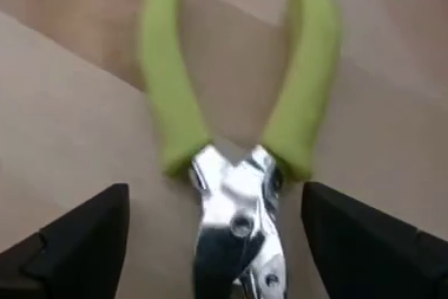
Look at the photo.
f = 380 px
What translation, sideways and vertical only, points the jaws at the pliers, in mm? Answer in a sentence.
To face the pliers head-on, the hand should translate 3 mm to the right and 5 mm down.
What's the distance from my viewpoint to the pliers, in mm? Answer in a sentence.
In camera coordinates, the pliers has a depth of 94 mm.
